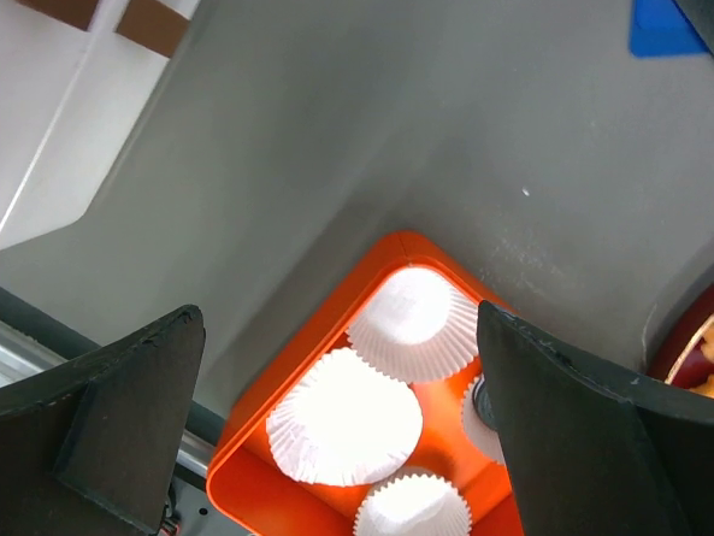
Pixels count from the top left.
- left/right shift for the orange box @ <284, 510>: 1.3 in left
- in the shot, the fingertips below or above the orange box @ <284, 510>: above
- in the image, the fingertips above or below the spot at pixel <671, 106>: below
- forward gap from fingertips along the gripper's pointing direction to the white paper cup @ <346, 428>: 1.0 in
